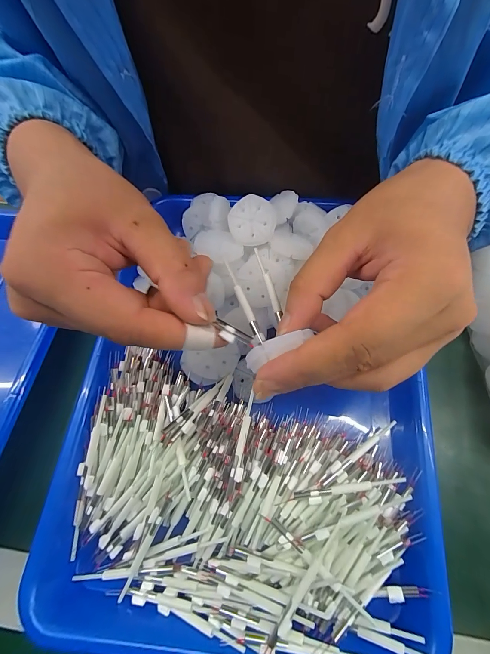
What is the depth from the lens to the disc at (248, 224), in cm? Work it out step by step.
Edge pixels: (251, 194), (251, 247)
Actual size parallel to the image plane: about 4.2 cm
Size in pixels = 247 - 194 = 53 px
Focal length: about 310 px
Depth = focal length * actual size / size in pixels = 310 * 4.2 / 53 = 24.6 cm
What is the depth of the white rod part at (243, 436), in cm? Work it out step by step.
Edge pixels: (251, 388), (237, 483)
Actual size parallel to the image plane: about 6.2 cm
Size in pixels = sqrt((251 - 237)^2 + (483 - 388)^2) = 96 px
Depth = focal length * actual size / size in pixels = 310 * 6.2 / 96 = 20.0 cm
